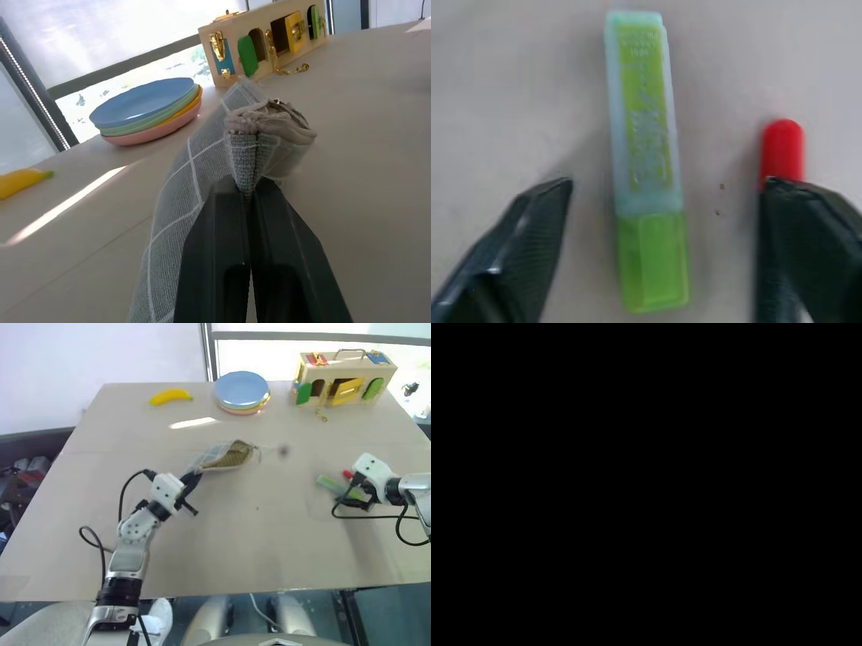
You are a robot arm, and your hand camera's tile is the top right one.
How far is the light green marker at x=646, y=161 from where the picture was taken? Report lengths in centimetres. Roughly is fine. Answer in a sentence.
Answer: The distance from the camera to the light green marker at x=646, y=161 is 9 cm.
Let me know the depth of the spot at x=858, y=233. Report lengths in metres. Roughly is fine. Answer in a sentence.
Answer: The distance between the lens and the spot at x=858, y=233 is 0.06 m.
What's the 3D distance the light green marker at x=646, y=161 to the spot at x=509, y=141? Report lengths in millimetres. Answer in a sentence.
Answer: A string stretched from the light green marker at x=646, y=161 to the spot at x=509, y=141 would measure 51 mm.
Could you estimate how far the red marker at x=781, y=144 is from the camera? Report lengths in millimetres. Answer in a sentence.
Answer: The red marker at x=781, y=144 is at a depth of 113 mm.
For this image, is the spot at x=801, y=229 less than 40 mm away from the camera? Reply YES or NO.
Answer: NO
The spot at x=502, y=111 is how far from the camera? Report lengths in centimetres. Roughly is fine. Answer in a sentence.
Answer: The spot at x=502, y=111 is at a depth of 10 cm.
